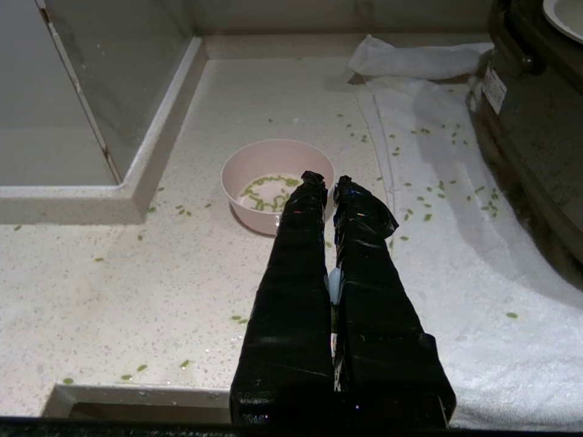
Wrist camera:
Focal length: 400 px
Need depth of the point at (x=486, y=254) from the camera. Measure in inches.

15 in

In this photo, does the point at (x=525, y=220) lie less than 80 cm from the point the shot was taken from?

yes

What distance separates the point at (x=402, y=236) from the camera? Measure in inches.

16 in

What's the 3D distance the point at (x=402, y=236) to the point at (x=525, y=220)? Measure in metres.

0.13 m

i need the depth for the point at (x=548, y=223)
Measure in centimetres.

36 cm

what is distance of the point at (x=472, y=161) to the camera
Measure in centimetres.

48 cm

